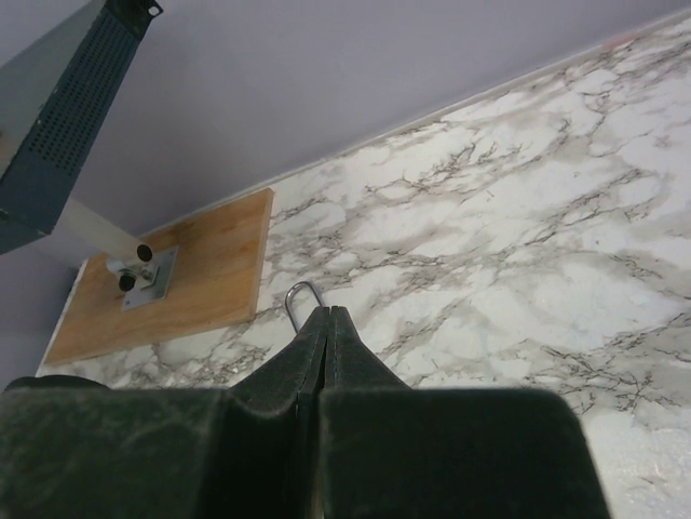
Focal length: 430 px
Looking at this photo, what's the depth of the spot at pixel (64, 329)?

Roughly 0.74 m

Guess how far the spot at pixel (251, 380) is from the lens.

Roughly 0.09 m

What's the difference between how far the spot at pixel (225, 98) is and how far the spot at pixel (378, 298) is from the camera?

Roughly 0.10 m

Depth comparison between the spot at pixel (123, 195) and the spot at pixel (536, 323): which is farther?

The spot at pixel (123, 195)

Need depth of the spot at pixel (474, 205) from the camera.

Roughly 0.47 m

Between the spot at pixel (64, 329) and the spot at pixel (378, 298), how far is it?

Roughly 0.60 m

